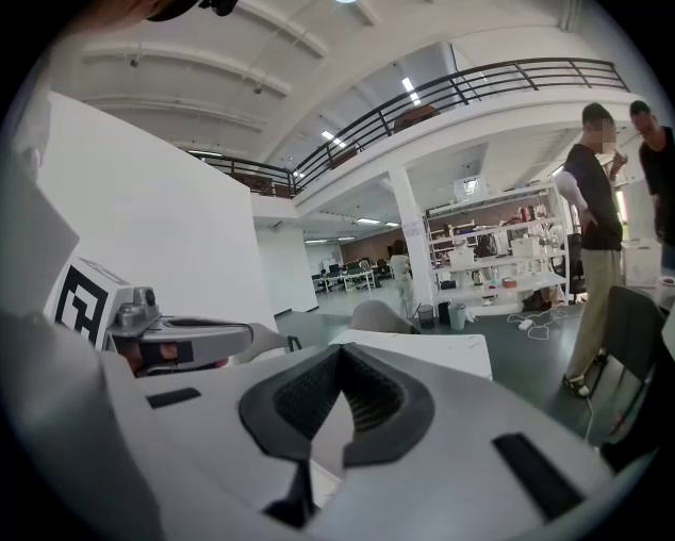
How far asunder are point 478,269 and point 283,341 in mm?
2882

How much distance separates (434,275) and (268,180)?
410.3cm

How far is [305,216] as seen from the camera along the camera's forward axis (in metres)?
3.695

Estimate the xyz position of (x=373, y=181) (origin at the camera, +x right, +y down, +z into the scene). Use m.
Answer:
(0.603, -1.512, 2.459)

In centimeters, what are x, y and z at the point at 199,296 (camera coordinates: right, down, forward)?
(-97.7, 19.0, 92.7)

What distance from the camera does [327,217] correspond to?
435.8 cm

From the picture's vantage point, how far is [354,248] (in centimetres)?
702.2

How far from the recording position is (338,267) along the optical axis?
6.309 m

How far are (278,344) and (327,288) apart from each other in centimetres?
515.7

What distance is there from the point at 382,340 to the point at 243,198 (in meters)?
1.626

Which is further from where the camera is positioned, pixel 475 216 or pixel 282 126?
pixel 475 216

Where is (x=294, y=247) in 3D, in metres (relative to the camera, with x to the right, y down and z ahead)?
(-1.347, -0.713, 4.861)

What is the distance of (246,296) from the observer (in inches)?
48.89

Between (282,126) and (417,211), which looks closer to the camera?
(417,211)

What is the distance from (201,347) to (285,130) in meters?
5.433

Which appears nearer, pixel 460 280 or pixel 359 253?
pixel 460 280

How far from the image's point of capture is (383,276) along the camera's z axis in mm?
6862

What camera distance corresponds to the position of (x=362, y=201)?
3.977 metres

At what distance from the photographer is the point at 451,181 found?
3.045 m

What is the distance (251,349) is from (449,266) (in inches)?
101.95

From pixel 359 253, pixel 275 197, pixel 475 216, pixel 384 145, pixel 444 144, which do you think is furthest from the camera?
pixel 359 253

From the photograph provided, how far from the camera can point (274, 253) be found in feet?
14.320

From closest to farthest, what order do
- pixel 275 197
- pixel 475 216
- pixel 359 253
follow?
pixel 275 197, pixel 475 216, pixel 359 253
